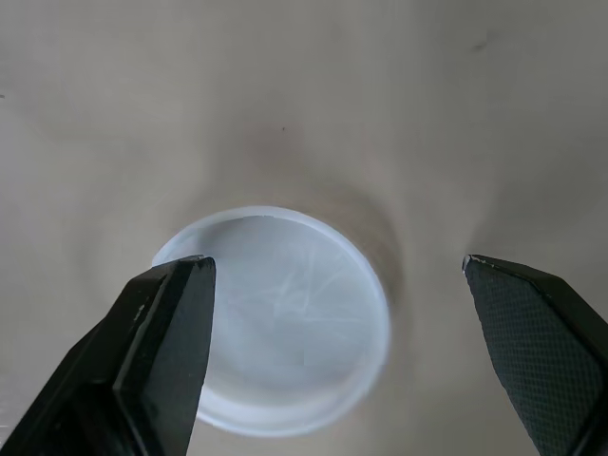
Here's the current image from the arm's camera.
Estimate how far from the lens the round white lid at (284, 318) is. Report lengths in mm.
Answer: 108 millimeters.
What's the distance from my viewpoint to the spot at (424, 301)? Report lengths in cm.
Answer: 10.6 centimeters.
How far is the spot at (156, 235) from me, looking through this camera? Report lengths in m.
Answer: 0.109 meters.
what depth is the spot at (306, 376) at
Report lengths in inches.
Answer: 4.4 inches.
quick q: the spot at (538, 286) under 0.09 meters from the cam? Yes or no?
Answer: Yes.
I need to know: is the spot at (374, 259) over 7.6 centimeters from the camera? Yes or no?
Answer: Yes.
